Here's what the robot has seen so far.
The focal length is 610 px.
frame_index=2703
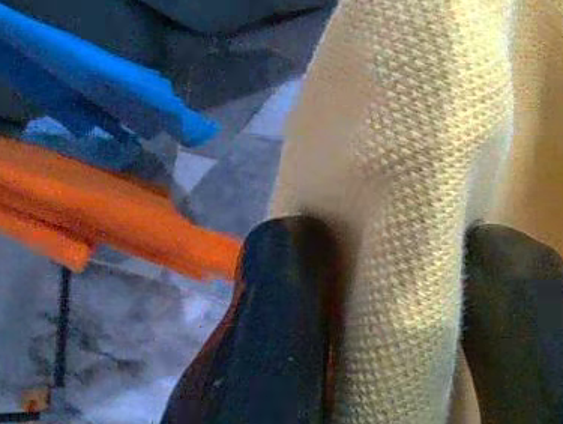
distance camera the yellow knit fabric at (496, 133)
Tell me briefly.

The camera is 7.1 centimeters from the yellow knit fabric at (496, 133).

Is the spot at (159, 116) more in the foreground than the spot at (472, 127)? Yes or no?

no

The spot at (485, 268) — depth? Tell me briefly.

Estimated at 7.5 centimeters.

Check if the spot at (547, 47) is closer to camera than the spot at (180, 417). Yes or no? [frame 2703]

no

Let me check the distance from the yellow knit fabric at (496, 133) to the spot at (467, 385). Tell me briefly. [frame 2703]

Best guess: 3.6 centimeters.

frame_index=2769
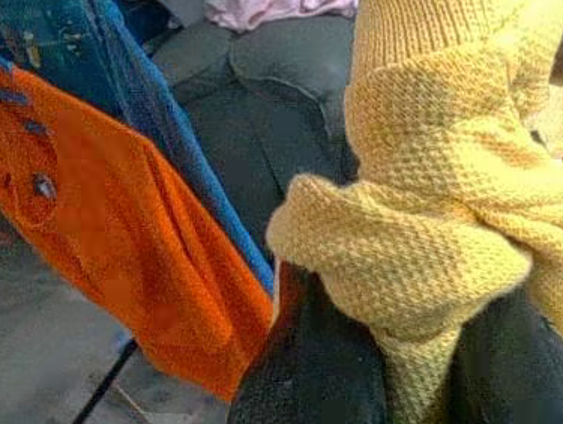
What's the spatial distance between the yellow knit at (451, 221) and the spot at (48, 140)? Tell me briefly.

Around 72.0 centimeters.

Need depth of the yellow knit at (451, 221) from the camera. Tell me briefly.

The yellow knit at (451, 221) sits about 6.6 centimeters away.

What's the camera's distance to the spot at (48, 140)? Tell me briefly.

72.3 centimeters from the camera.

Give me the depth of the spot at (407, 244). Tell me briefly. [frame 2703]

That's 7.1 centimeters.

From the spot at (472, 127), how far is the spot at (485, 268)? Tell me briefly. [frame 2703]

Roughly 1.9 centimeters.

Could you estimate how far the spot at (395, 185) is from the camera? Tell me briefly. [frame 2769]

That's 6.8 centimeters.

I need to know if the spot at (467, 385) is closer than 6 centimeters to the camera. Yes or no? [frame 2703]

no

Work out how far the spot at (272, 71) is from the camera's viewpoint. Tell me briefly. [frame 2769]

It's 102.1 centimeters away.

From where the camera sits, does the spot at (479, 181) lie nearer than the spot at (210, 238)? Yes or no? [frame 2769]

yes

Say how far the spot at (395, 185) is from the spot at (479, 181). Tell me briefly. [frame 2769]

roughly 1.0 centimeters

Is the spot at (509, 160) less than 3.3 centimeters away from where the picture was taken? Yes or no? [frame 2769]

no

